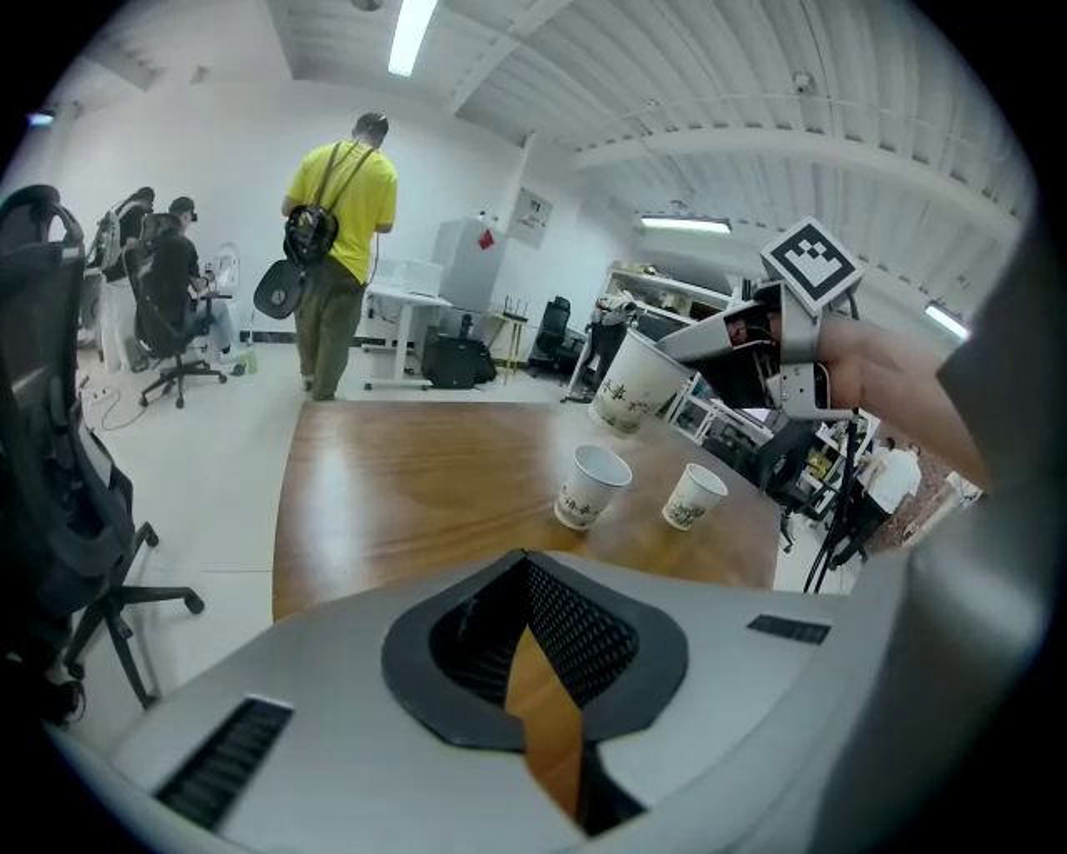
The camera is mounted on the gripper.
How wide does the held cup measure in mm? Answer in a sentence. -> Width-wise, the held cup comes in at 60 mm.
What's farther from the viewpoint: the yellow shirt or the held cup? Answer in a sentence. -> As for the yellow shirt and the held cup, the farther away is the yellow shirt.
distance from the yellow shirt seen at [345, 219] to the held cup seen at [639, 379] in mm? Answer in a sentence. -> A straight line from the yellow shirt to the held cup would be 1465 mm long.
